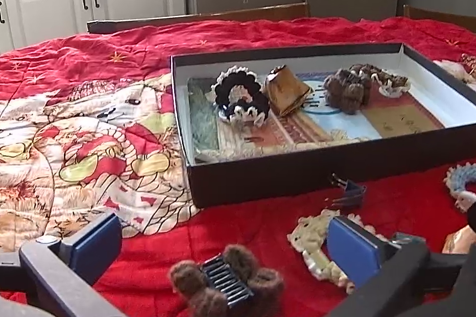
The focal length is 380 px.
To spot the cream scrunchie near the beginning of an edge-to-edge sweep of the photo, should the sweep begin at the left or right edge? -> right
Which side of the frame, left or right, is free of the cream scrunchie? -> left
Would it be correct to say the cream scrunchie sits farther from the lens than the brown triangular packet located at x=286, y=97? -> no
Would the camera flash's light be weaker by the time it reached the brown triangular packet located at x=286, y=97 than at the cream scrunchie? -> yes
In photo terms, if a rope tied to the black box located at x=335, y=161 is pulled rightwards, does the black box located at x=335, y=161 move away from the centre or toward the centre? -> away from the centre
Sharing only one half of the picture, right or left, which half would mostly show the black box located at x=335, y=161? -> right
